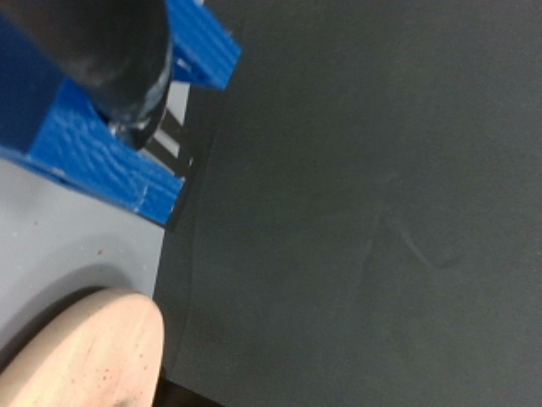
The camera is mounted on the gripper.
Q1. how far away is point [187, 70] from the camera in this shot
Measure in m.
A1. around 0.132 meters

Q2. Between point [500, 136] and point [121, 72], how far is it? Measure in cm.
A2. around 28.2 centimeters

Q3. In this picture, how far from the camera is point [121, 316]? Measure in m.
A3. around 0.188 meters

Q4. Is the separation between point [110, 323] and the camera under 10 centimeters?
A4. no

